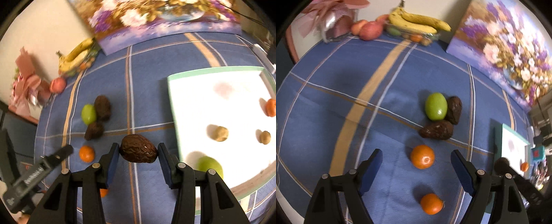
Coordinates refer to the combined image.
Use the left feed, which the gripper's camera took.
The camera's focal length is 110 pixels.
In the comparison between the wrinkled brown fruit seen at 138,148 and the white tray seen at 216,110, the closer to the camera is the wrinkled brown fruit.
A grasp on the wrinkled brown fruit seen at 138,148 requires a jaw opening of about 4.1 cm.
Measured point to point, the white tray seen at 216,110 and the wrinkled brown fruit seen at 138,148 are 15.1 cm apart.
